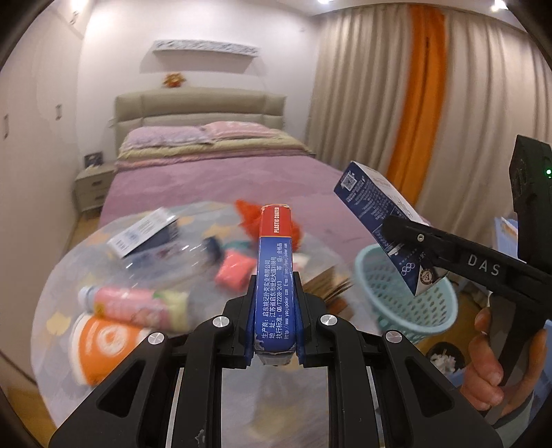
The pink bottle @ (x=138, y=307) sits 200 mm from the camera.
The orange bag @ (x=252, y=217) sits 354 mm from the camera.
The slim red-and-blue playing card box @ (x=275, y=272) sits 102 mm from the camera.
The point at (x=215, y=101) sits 1819 mm from the camera.
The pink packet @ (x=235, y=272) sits 300 mm from the camera.
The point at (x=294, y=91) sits 2354 mm from the camera.
